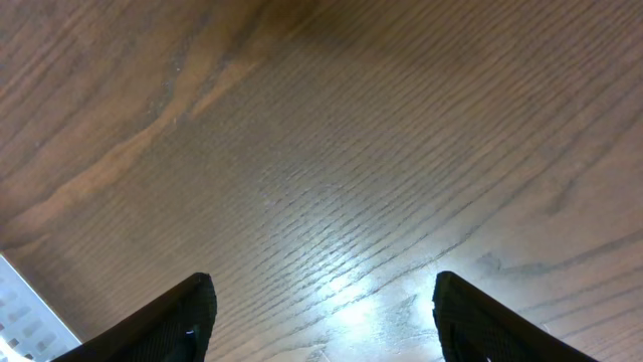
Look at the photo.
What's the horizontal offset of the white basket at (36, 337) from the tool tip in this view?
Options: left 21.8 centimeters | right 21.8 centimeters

left 21.8 centimeters

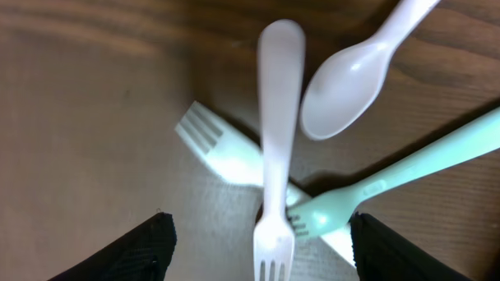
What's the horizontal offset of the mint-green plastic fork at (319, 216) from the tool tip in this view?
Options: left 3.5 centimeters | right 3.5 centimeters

right 3.5 centimeters

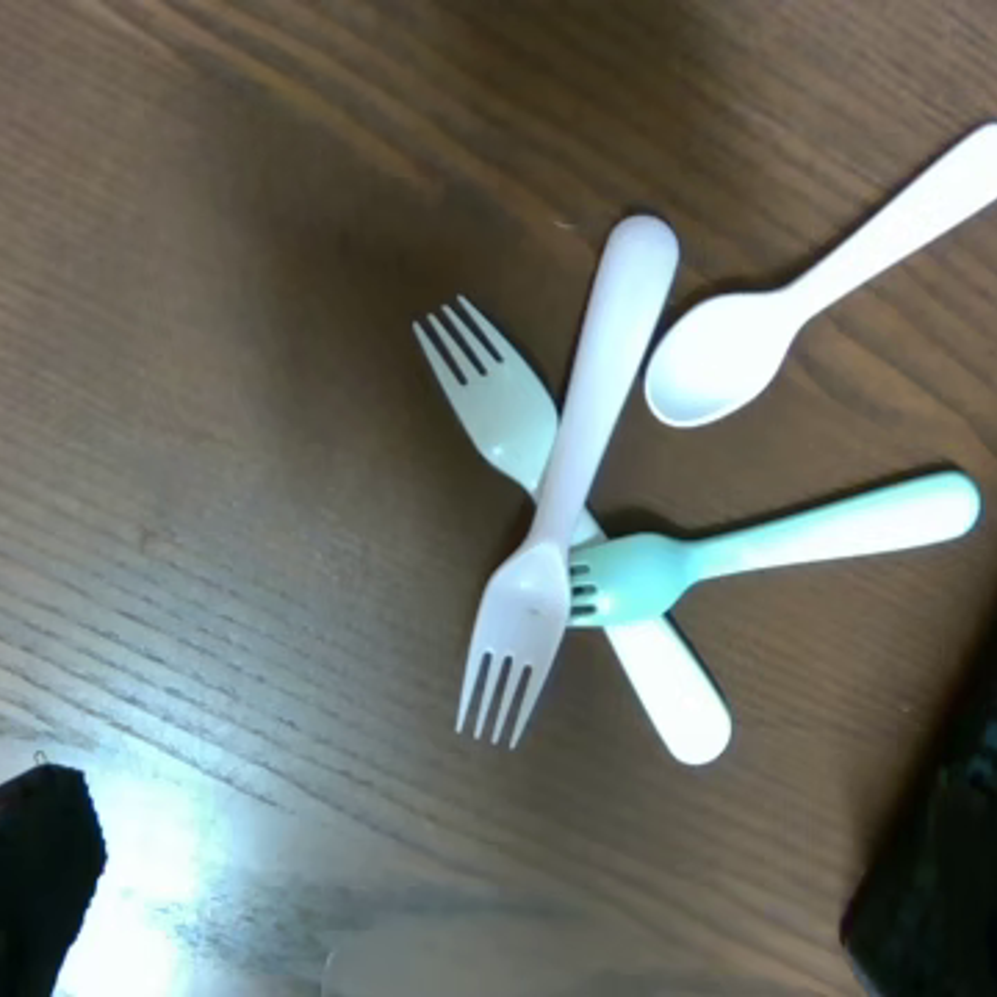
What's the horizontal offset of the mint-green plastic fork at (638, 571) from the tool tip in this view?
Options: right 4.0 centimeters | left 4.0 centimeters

right 4.0 centimeters

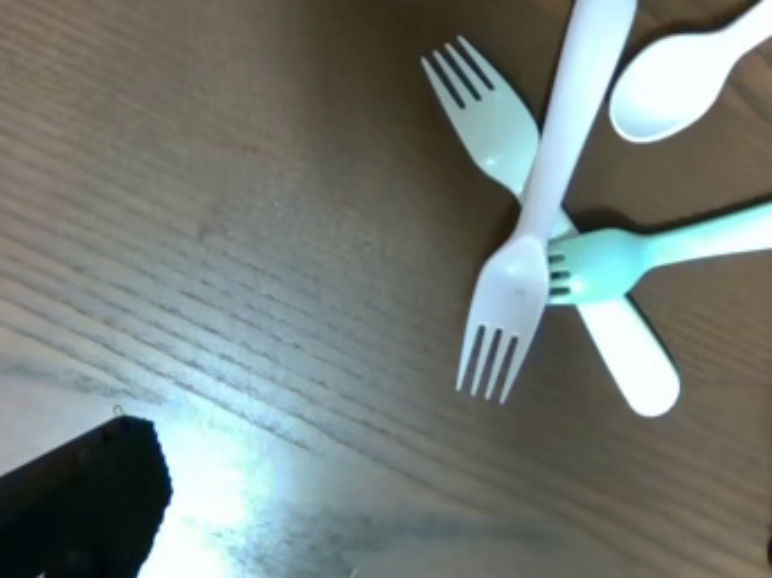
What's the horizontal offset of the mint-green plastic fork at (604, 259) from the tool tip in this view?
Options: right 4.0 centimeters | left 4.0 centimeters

right 4.0 centimeters

